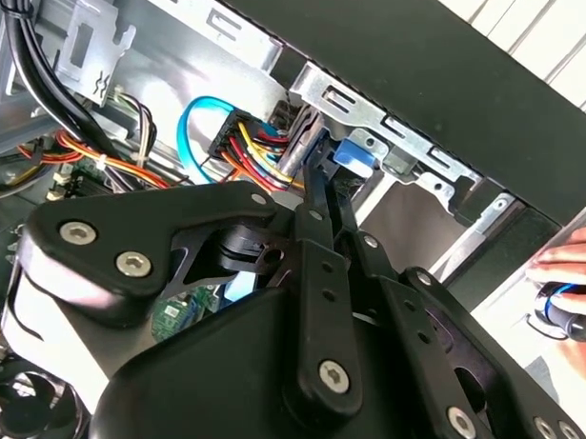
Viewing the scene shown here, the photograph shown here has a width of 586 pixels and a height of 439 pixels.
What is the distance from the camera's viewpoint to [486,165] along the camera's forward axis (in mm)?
141

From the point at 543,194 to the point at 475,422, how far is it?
112 mm

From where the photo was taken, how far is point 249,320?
0.249ft

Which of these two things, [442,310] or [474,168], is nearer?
[442,310]

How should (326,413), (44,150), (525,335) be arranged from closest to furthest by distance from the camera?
(326,413) < (44,150) < (525,335)

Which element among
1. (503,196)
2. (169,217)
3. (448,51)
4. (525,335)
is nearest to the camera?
(169,217)

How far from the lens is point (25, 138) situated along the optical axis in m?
0.237

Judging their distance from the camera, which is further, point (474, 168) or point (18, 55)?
point (18, 55)

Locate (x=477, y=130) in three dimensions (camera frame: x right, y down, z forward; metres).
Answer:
(0.066, -0.032, 0.135)

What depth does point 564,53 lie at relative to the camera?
0.285m

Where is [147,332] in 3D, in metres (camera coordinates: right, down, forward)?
(-0.028, 0.022, 0.071)

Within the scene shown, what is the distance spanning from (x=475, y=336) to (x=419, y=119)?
2.95 inches

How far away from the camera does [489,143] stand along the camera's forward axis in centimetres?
13.7

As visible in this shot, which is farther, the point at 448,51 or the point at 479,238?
the point at 479,238

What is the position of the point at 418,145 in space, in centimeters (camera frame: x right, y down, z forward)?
(4.8, -2.8, 14.3)

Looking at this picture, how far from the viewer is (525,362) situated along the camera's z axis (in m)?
0.423

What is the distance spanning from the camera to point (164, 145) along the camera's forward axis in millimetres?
322

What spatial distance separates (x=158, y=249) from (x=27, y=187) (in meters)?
0.317

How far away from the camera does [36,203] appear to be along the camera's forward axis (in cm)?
34.5

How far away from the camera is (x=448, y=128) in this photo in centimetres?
13.5

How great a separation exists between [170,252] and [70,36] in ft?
0.728

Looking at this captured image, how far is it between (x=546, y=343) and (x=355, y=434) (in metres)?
0.445

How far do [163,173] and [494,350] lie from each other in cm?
29.5
